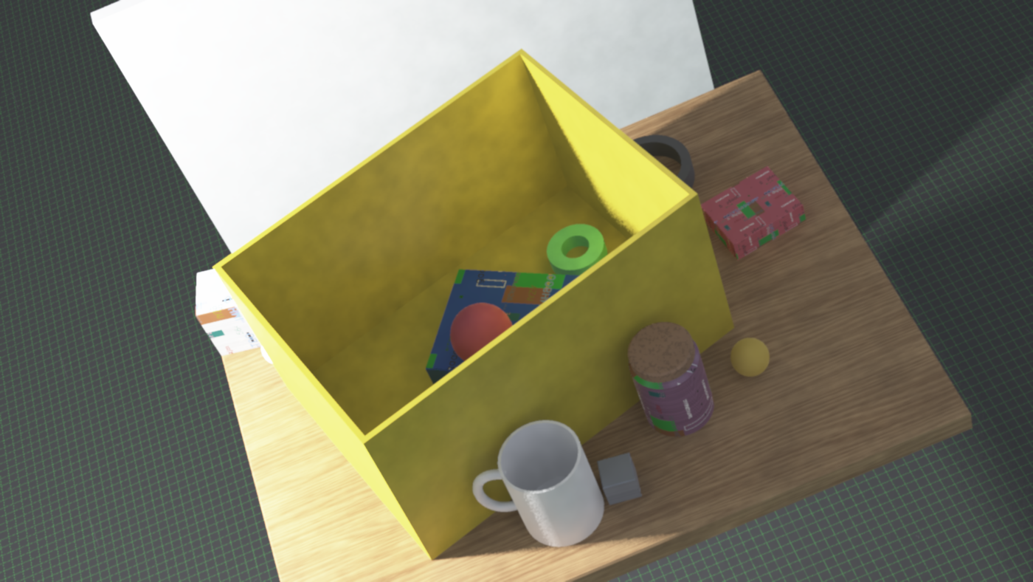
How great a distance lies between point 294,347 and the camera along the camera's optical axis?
197.9 centimetres

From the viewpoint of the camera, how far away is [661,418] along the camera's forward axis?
5.970 ft

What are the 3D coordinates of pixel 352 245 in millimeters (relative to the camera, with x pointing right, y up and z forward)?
(-176, 49, 1942)

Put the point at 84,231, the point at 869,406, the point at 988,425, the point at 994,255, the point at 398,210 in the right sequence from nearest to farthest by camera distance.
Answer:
the point at 869,406 < the point at 398,210 < the point at 988,425 < the point at 994,255 < the point at 84,231

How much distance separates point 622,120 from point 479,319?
2.609 feet

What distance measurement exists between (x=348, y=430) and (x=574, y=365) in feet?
0.78

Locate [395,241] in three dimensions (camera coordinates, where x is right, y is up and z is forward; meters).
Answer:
(-0.132, 0.053, 1.977)

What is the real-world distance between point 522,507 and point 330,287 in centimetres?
35.7

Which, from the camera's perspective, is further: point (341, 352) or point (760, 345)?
point (341, 352)

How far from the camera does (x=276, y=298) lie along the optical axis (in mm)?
1920

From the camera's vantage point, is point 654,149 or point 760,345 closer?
point 760,345

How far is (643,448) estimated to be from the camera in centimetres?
184.9

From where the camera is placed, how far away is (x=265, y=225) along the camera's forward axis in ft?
8.33

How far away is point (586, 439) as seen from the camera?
1.87m

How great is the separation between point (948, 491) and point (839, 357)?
39.11 inches

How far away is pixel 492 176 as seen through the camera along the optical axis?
2008 millimetres

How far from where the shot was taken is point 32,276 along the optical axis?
11.670 ft

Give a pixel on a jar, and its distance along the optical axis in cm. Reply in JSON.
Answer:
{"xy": [670, 379], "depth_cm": 176.7}
